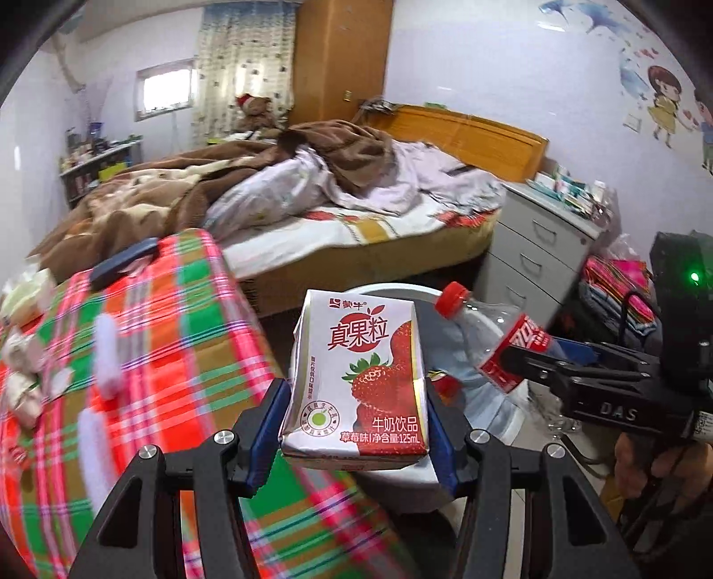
distance from the surface at x=332, y=506 to the trash bin at x=401, y=290 is roughly 254 mm
As the crow flies, the strawberry milk carton at x=356, y=379 to the cola bottle at x=490, y=343 is 117 mm.
Of the strawberry milk carton at x=356, y=379 and the trash bin at x=401, y=290, nearest the camera position is the strawberry milk carton.
Of the surface at x=454, y=318 and the cola bottle at x=490, y=343, the one farther from the camera is the surface at x=454, y=318.
In this image, the depth of the surface at x=130, y=230 is roughly 450 mm.
